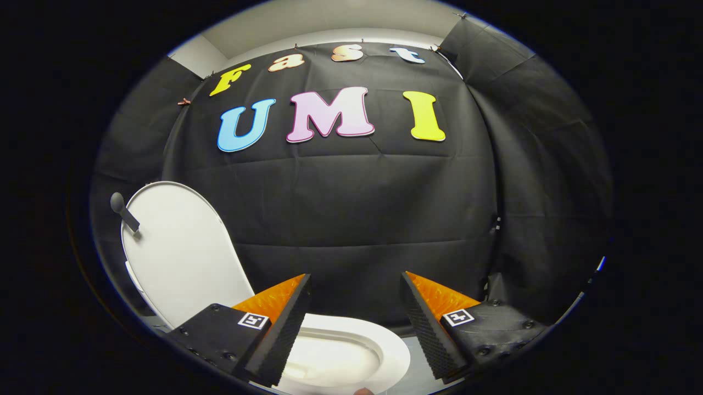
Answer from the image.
What depth does the camera see the surface at x=340, y=330 at? Use centimeters.

31.7

Please compute the straight-line distance between the surface at x=471, y=261 and the surface at x=283, y=176. Use centimeters.

89.3

Kindly provide the distance between the surface at x=468, y=136 and the surface at x=462, y=130. Use centimeters.

4.5

Give me the depth of the surface at x=223, y=126. Use centimeters.

65.1

